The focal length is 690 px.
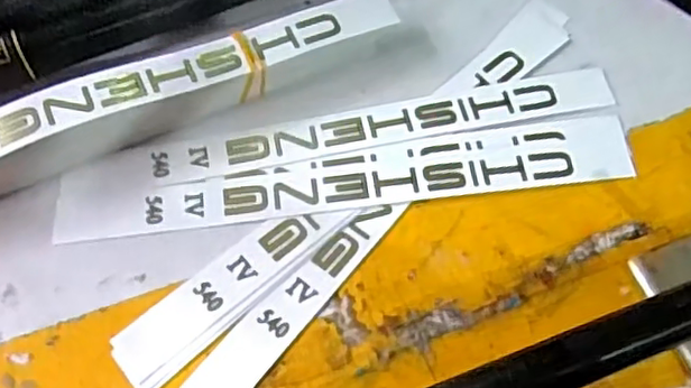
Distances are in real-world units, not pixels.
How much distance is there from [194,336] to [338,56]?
0.441 ft

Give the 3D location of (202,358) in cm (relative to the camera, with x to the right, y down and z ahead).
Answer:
(-5.1, 5.8, 24.6)

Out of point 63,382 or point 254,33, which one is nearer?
point 63,382

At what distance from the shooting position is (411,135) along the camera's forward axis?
28.7 centimetres

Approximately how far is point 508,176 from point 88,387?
176mm

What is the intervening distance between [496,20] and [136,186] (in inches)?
6.87

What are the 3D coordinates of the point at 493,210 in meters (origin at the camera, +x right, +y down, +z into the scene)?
(0.058, 0.006, 0.275)

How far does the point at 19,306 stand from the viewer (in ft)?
0.833

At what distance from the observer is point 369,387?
0.797 feet

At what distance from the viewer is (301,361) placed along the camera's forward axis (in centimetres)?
24.6

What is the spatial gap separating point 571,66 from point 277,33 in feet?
0.424

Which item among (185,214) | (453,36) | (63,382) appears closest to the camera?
(63,382)

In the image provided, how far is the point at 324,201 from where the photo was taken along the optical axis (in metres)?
0.273

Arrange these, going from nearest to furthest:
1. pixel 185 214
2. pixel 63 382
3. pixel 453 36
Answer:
pixel 63 382, pixel 185 214, pixel 453 36

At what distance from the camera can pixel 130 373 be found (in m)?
0.243

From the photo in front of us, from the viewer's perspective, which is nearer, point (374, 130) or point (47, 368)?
point (47, 368)

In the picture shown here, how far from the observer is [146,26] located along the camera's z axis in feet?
0.980

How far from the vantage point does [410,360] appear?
24.7 centimetres

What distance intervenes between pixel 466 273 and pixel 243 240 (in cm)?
8.5

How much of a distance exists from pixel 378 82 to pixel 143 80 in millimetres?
98

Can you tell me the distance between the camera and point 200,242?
26.6cm

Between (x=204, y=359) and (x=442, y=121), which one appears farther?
(x=442, y=121)

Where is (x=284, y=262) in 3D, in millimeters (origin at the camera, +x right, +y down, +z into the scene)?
(-23, 26, 262)
